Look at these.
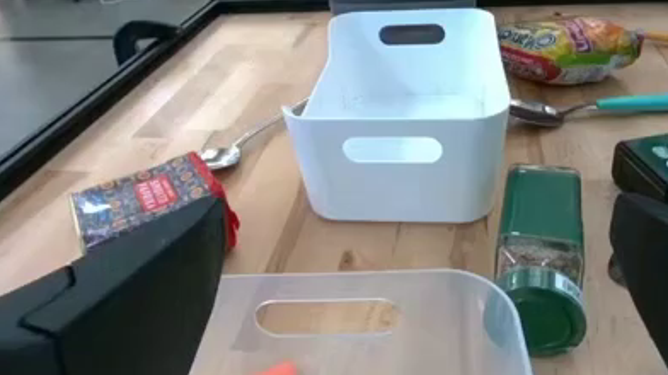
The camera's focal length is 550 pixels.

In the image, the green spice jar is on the right.
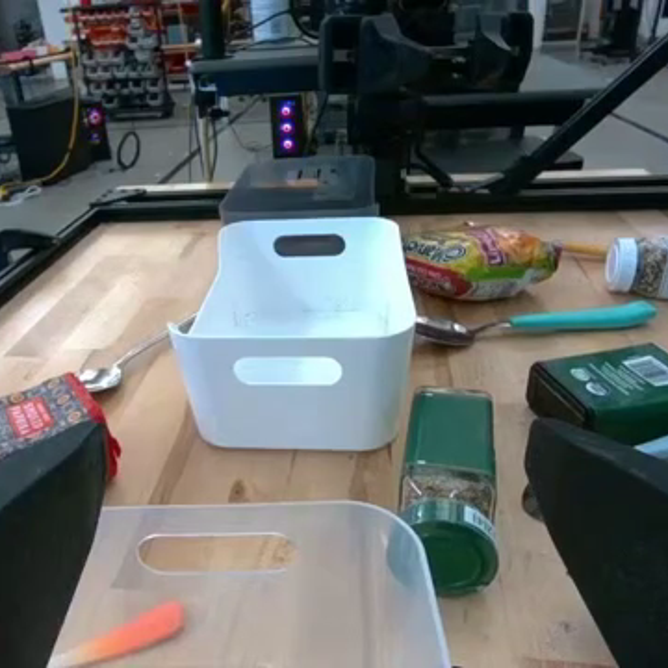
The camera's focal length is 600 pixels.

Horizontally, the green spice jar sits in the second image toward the right.
